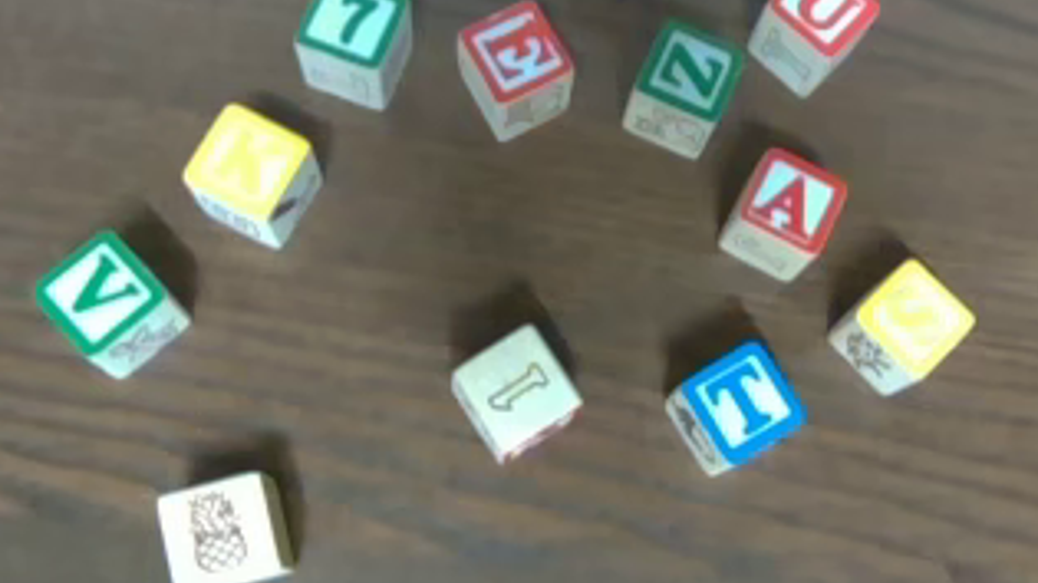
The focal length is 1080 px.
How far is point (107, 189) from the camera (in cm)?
36.1
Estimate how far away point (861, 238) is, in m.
0.38
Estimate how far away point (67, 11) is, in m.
0.38
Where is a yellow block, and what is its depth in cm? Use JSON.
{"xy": [252, 156], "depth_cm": 33.7}
